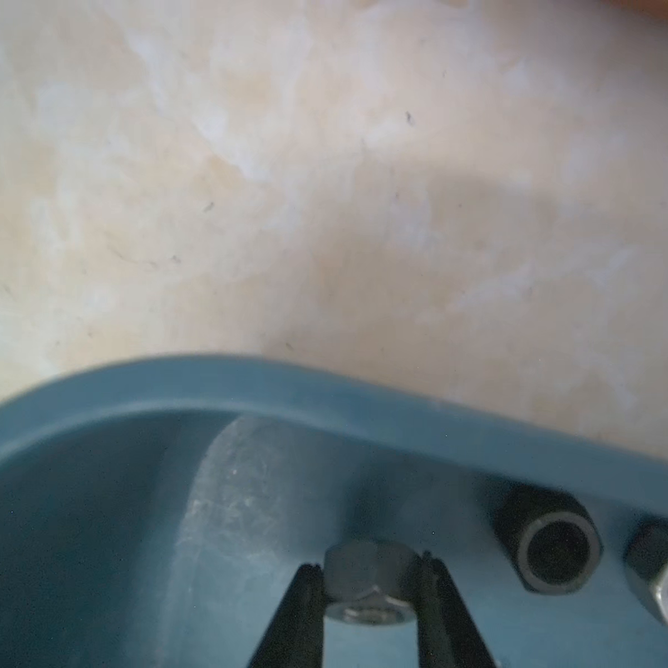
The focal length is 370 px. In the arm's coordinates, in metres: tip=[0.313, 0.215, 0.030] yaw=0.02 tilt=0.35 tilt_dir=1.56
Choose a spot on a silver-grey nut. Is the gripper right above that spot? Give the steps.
Silver-grey nut: at (364, 563)
Going straight down, the gripper lands at: (373, 570)
Offset right in the image ≈ -0.003 m
Offset up in the image ≈ 0.005 m
Image right, in the arm's axes = (cos(yaw), sin(yaw)) = (cos(0.02), sin(0.02)) = (1.000, 0.020)
Image up, in the arm's axes = (-sin(yaw), cos(yaw)) = (-0.020, 1.000)
Move = offset right * image right + offset up * image up = -0.003 * (1.000, 0.020) + 0.005 * (-0.020, 1.000) = (-0.003, 0.005) m
New position = tip + move = (0.313, 0.215) + (-0.003, 0.005) = (0.310, 0.220) m
Length of the move = sqrt((-0.003)^2 + 0.005^2) = 0.006 m
Lined up (within 0.02 m)? 0.006 < 0.02, so yes
